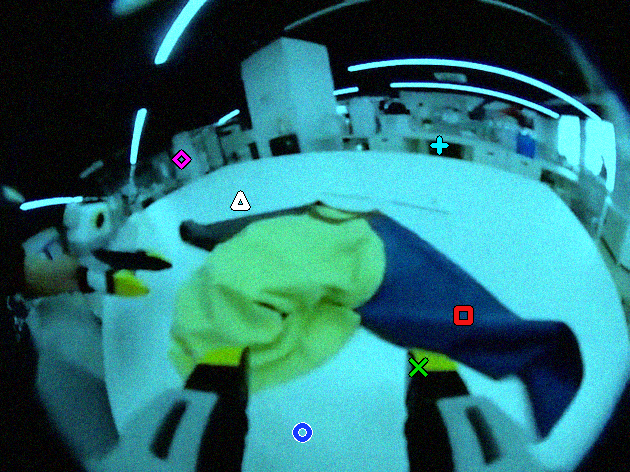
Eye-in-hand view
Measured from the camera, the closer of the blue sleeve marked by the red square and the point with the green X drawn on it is the point with the green X drawn on it.
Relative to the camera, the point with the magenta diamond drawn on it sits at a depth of 413.2cm.
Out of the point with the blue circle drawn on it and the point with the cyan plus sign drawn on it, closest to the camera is the point with the blue circle drawn on it.
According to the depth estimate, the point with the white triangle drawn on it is 53.3cm from the camera.
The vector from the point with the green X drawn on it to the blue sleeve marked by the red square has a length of 11.0cm.
